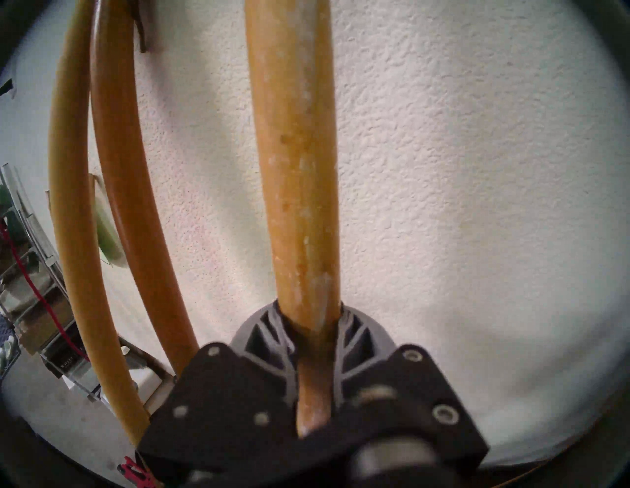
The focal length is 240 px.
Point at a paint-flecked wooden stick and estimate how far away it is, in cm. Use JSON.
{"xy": [289, 36], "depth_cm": 6.3}
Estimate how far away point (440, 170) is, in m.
0.14
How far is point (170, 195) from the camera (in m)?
0.24
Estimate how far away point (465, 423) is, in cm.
5.0
